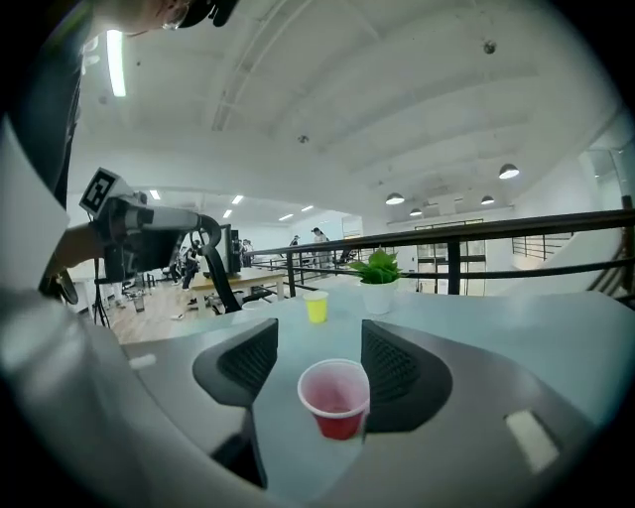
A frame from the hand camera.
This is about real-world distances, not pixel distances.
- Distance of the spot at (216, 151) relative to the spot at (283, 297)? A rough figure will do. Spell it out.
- two hundred ninety-five centimetres
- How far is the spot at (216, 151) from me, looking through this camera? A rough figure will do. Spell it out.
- two hundred twenty-six centimetres
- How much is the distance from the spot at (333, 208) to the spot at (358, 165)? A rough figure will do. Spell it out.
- one hundred sixty-seven centimetres
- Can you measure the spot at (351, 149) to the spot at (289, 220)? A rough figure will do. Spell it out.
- three hundred fifty-six centimetres
